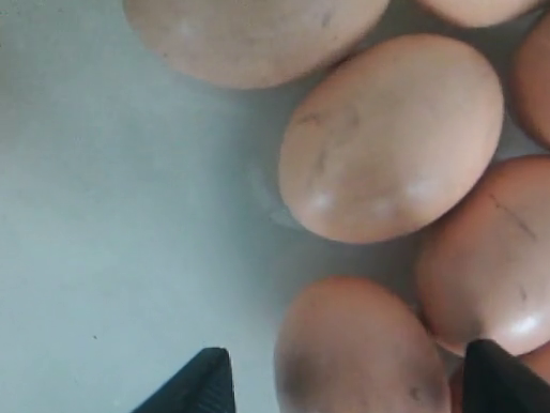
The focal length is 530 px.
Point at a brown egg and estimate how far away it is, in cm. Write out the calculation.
Pixel: (388, 143)
Endpoints: (302, 223), (483, 56)
Apparent size = sqrt((483 - 302)^2 + (223 - 56)^2) = 246 px
Real size: about 5.3 cm
Depth = focal length * real size / apparent size = 530 * 5.3 / 246 = 11.4 cm
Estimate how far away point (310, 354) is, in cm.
12.1
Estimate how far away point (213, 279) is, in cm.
15.3
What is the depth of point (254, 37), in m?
0.107
